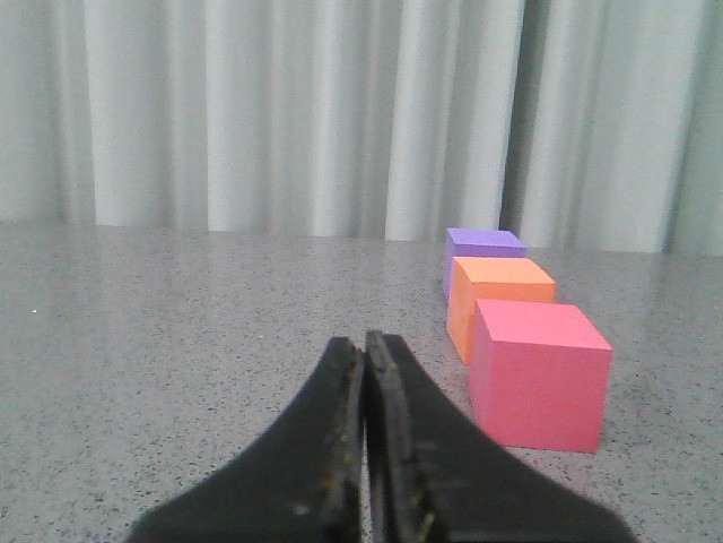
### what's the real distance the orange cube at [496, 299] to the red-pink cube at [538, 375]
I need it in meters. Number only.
0.065

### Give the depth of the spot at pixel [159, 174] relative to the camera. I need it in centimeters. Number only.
73.0

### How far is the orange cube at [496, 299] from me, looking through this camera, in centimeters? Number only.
34.2

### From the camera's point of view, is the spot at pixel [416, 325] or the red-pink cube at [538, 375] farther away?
spot at pixel [416, 325]

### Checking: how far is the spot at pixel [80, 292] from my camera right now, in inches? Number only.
19.4

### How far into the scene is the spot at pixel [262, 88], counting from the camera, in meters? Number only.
0.701

